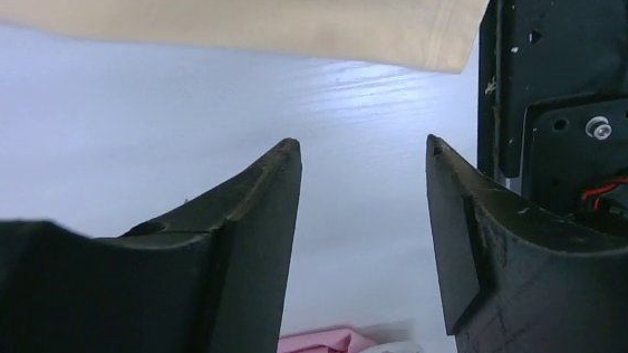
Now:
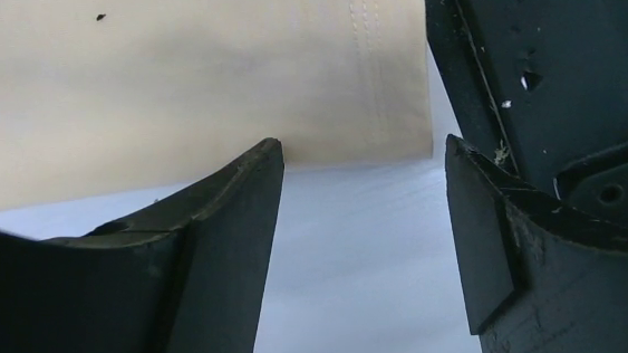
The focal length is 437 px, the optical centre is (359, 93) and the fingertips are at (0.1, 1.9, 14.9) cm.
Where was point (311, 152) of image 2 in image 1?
[382, 52]
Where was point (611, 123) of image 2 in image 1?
[573, 78]
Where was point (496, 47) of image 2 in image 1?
[522, 8]
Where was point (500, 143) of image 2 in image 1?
[492, 79]
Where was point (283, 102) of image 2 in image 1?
[376, 9]
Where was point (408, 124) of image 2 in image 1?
[456, 45]
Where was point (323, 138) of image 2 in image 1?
[393, 43]
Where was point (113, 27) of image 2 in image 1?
out of view
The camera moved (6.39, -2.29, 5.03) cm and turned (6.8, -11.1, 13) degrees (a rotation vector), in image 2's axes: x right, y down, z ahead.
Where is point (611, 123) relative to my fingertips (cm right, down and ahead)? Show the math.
Same point in image 1: (573, 78)
Lens distortion: small
Corrected for the turn = (573, 78) rotated by (-6.8, 11.1, -13) degrees = (684, 67)
Disparity in x = 684 - 611 = 73 px
Pixels from centre = 684 - 359 = 325 px
Depth = (focal length · move right - pixels from centre · move ahead) / disparity = (437 · 6.39 - 325 · 5.03) / 73 = (2792.43 - 1634.75) / 73 = 1157.68 / 73 = 15.9 cm
Right of the camera = (x - centre x) · depth / focal length = (611 - 359) · 15.9 / 437 = 9.2 cm
Down from the camera = (y - centre y) · depth / focal length = (123 - 93) · 15.9 / 437 = 1.1 cm
From the fingertips = (right, down, depth) - fingertips = (9.2, 1.1, 15.9) - (0.1, 1.9, 14.9) = (9.1, -0.8, 1.0) cm
Between the fingers? no
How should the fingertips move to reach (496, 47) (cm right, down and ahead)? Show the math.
Same point in image 1: (522, 8)
Lens distortion: small
Corrected for the turn = (522, 8) rotated by (-6.8, 11.1, -13) degrees = (602, 9)
Disparity in x = 602 - 496 = 106 px
Pixels from centre = 602 - 359 = 243 px
Depth = (focal length · move right - pixels from centre · move ahead) / disparity = (437 · 6.39 - 243 · 5.03) / 106 = (2792.43 - 1222.29) / 106 = 1570.14 / 106 = 14.8 cm
Right of the camera = (x - centre x) · depth / focal length = (496 - 359) · 14.8 / 437 = 4.6 cm
Down from the camera = (y - centre y) · depth / focal length = (47 - 93) · 14.8 / 437 = -1.6 cm
From the fingertips = (right, down, depth) - fingertips = (4.6, -1.6, 14.8) - (0.1, 1.9, 14.9) = (4.5, -3.5, -0.1) cm
Between the fingers? no
